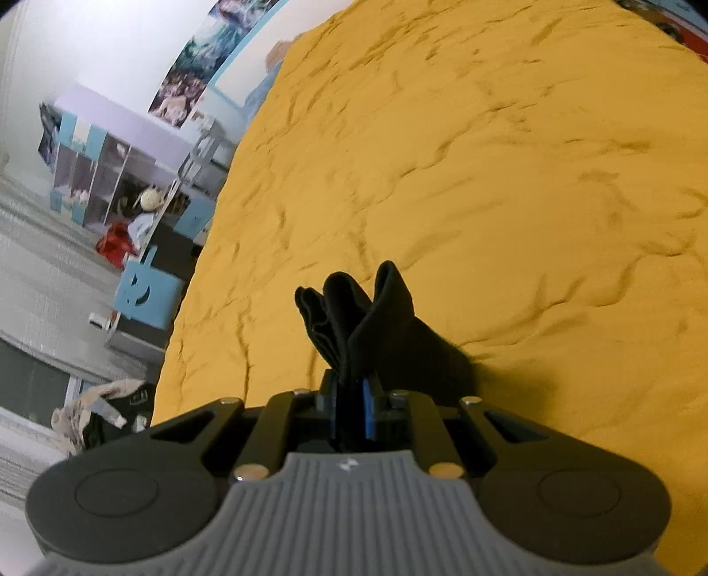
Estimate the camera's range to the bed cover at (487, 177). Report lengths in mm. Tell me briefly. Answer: The bed cover at (487, 177) lies at roughly 417 mm from the camera.
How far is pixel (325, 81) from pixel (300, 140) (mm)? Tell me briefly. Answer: The segment joining pixel (325, 81) and pixel (300, 140) has a length of 280 mm.
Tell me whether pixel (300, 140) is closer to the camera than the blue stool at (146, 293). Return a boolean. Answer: True
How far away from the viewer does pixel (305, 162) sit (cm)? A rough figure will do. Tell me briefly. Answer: In this image, the depth of pixel (305, 162) is roughly 95 cm.
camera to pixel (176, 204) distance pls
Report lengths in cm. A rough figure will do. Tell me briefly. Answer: From the lens, pixel (176, 204) is about 192 cm away.
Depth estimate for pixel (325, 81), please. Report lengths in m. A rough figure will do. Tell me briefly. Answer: The distance from the camera to pixel (325, 81) is 1.07 m.
